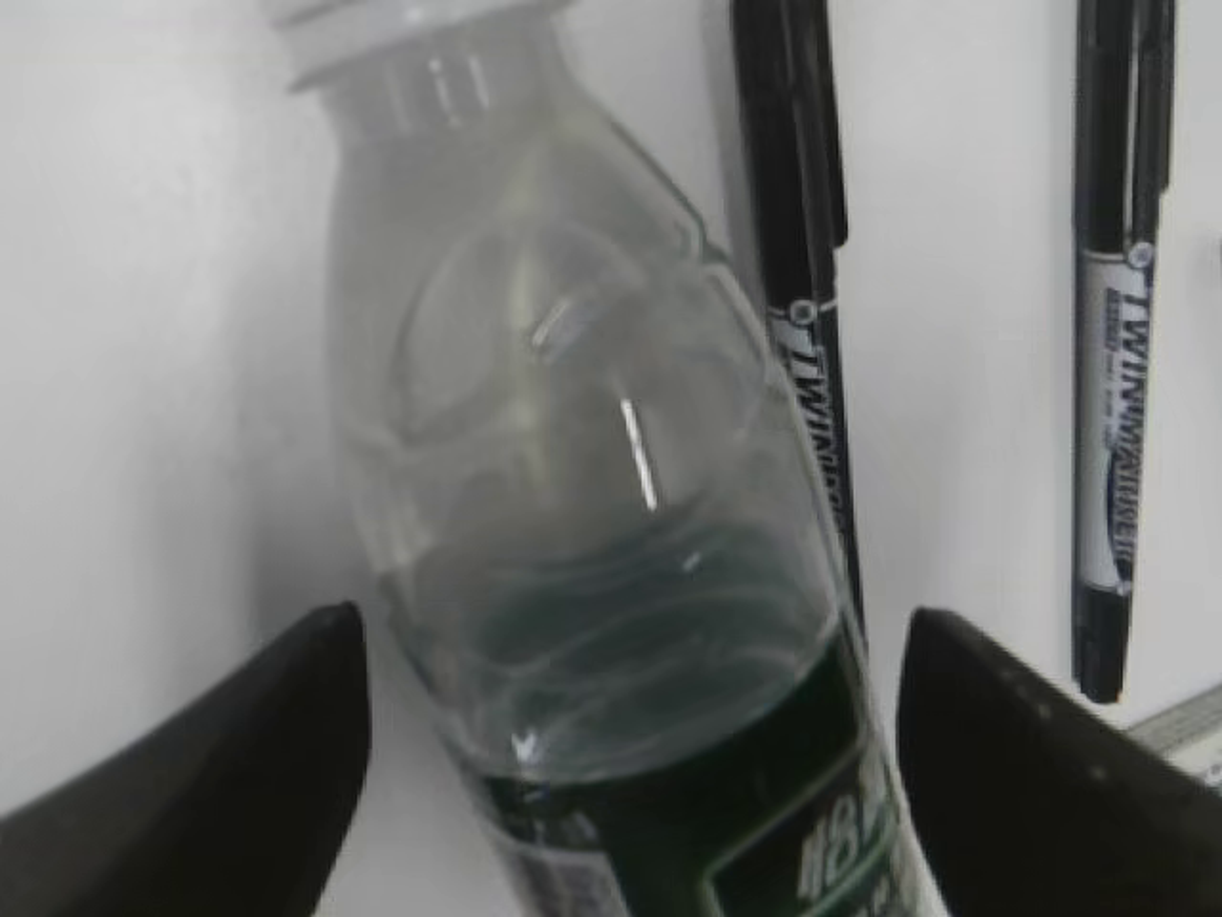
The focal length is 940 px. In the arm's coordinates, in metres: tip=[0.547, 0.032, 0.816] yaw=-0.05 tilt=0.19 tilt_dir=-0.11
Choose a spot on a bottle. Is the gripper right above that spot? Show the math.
Bottle: at (472, 239)
Spot straight below the gripper: (632, 702)
Offset right in the picture ≈ -0.017 m
Offset up in the picture ≈ 0.052 m
Picture right, in the arm's axes = (cos(yaw), sin(yaw)) = (cos(-0.05), sin(-0.05)) = (0.999, -0.050)
Picture up, in the arm's axes = (-sin(yaw), cos(yaw)) = (0.050, 0.999)
Move = offset right · picture right + offset up · picture up = -0.017 · (0.999, -0.050) + 0.052 · (0.050, 0.999) = (-0.014, 0.053) m
New position = tip + move = (0.547, 0.032) + (-0.014, 0.053) = (0.533, 0.085) m
Distance to move = √((-0.014)² + 0.053²) = 0.055 m
Lined up (within 0.02 m)? 0.055 ≥ 0.02, so no
